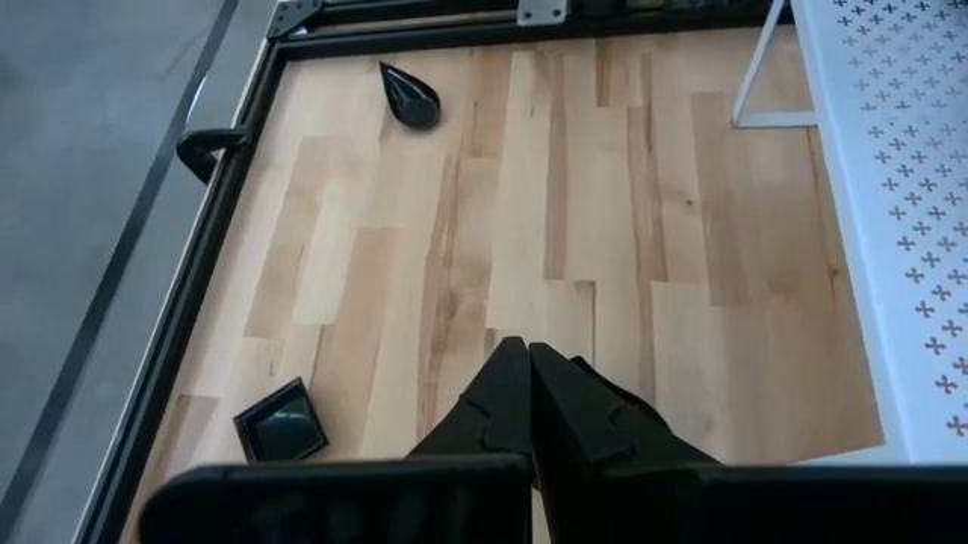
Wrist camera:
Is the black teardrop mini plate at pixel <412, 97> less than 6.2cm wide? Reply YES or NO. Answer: YES.
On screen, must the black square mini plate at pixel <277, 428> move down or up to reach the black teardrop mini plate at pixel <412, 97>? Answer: up
